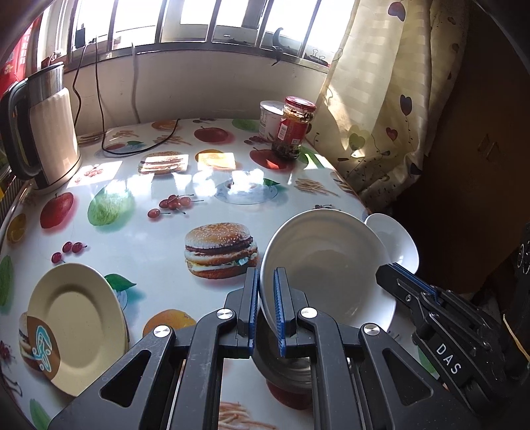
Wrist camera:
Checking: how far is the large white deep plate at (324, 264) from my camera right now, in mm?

About 156 mm

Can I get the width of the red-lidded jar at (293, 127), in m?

About 0.058 m

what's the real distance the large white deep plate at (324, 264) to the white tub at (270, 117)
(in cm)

About 38.5 cm

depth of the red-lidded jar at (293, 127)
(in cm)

About 37.3 cm

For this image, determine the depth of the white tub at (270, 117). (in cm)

About 42.4 cm

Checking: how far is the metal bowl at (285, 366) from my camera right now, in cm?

About 16.8 cm

